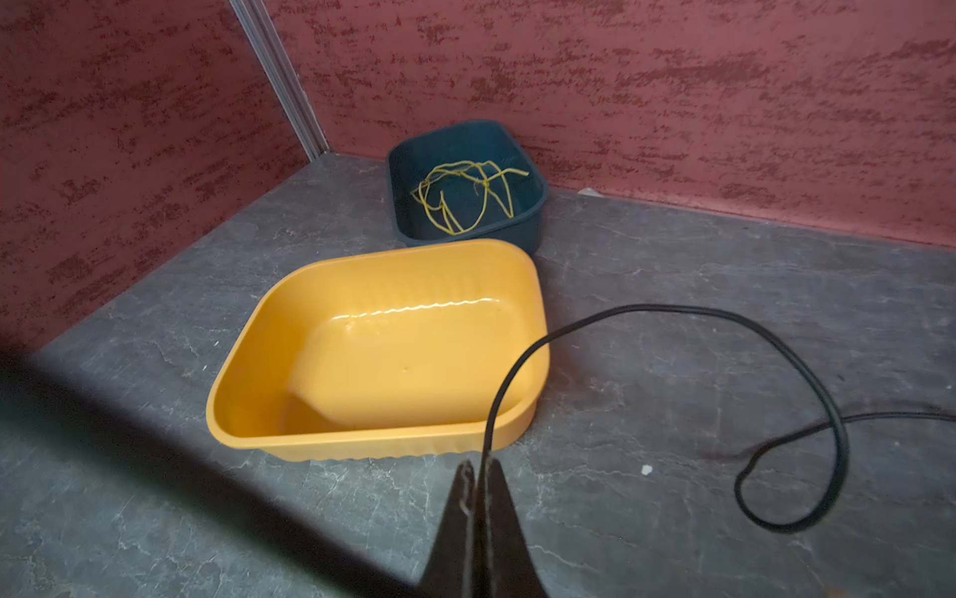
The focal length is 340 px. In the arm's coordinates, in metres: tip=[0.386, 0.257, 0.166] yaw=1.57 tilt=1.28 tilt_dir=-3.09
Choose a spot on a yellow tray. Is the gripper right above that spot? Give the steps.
Yellow tray: pixel (376, 350)
Where the gripper would land: (518, 579)
Error right in the picture ≈ -0.116 m
Error up in the picture ≈ 0.165 m
Picture right, in the arm's axes = (cos(yaw), sin(yaw)) = (cos(1.57), sin(1.57)) = (0.001, 1.000)
Picture up, in the arm's axes = (-sin(yaw), cos(yaw)) = (-1.000, 0.001)
Move = error right · picture right + error up · picture up = -0.116 · (0.001, 1.000) + 0.165 · (-1.000, 0.001) = (-0.165, -0.116) m
Goal = tip + move = (0.386, 0.257) + (-0.165, -0.116) = (0.221, 0.141) m
Length of the move = √((-0.165)² + (-0.116)²) = 0.202 m
Lined up (within 0.02 m)? 0.202 ≥ 0.02, so no
